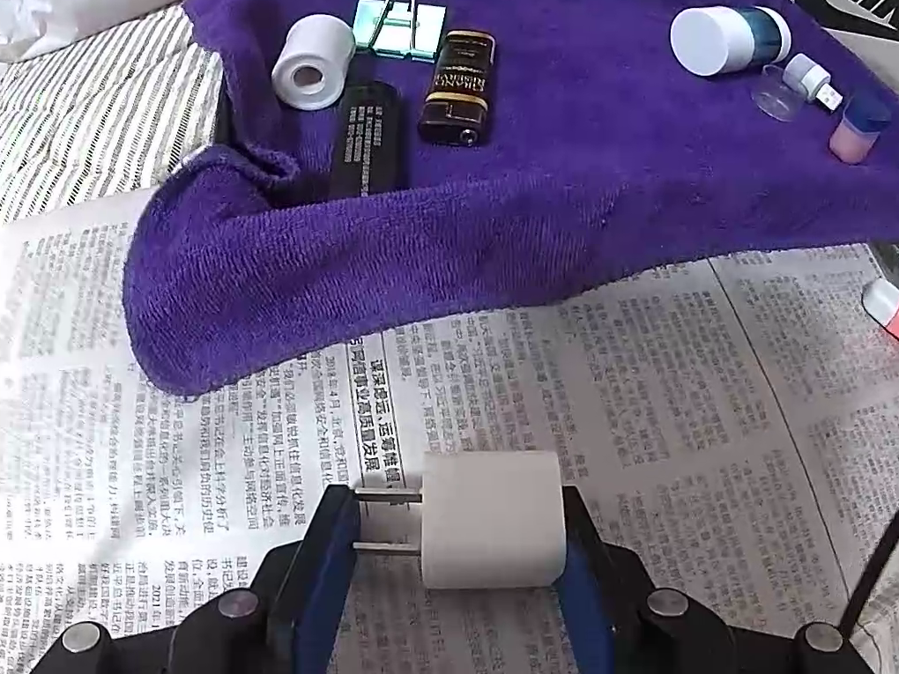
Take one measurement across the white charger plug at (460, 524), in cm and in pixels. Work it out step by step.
Real span ~ 2.7 cm
Endpoints: (459, 454), (461, 589)
Apparent span = sqrt((461 - 459)**2 + (589 - 454)**2) = 135 px
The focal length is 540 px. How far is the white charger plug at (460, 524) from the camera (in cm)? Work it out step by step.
Distance from the camera = focal length * real span / apparent span = 540 * 2.7 / 135 = 10.8 cm
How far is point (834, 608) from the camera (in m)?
0.110
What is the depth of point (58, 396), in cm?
13.3
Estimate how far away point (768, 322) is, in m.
0.159
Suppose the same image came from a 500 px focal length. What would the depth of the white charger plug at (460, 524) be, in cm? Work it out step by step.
Distance from the camera = focal length * real span / apparent span = 500 * 2.7 / 135 = 10.0 cm
